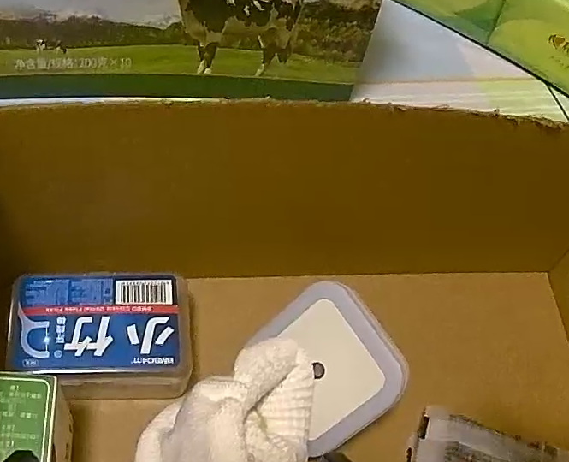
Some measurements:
### Give me the depth of the point at x=471, y=191.
29.9 cm

### How far away from the viewer does the point at x=525, y=315 sit?
36.3 cm

### whats closer to the camera the point at x=471, y=14 or the point at x=335, y=428
The point at x=335, y=428

### The point at x=156, y=186 or the point at x=184, y=265, which one's closer?
The point at x=156, y=186

